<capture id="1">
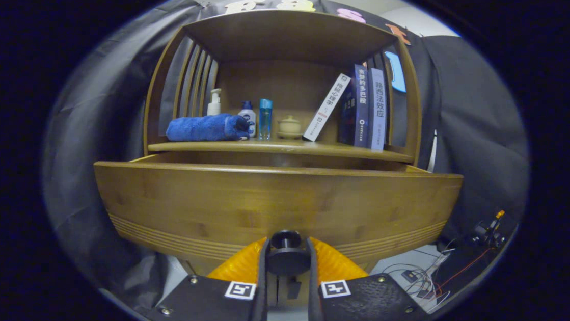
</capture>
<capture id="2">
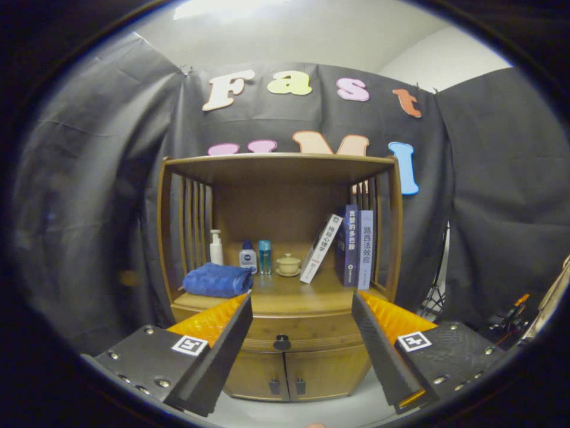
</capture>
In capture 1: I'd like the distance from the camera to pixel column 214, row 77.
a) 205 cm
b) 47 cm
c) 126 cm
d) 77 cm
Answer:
b
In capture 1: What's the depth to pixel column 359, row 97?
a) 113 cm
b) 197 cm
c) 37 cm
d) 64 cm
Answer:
c
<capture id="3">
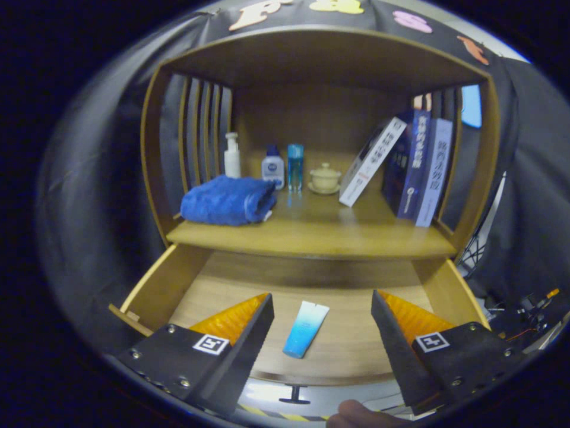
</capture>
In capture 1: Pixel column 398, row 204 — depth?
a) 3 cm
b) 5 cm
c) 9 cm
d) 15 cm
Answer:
d
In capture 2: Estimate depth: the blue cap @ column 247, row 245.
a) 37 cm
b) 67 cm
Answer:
b
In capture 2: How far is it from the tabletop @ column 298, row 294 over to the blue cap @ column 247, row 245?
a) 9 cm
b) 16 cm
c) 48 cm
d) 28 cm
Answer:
d
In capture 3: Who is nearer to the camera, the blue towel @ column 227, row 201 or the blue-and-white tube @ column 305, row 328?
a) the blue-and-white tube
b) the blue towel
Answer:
a
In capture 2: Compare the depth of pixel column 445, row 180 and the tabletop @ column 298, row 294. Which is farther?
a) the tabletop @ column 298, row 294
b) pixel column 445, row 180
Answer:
b
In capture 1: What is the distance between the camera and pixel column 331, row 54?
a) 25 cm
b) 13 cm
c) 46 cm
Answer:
c
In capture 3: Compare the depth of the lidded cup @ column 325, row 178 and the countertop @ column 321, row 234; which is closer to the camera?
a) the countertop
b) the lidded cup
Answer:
a
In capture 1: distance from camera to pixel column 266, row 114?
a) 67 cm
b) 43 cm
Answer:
b
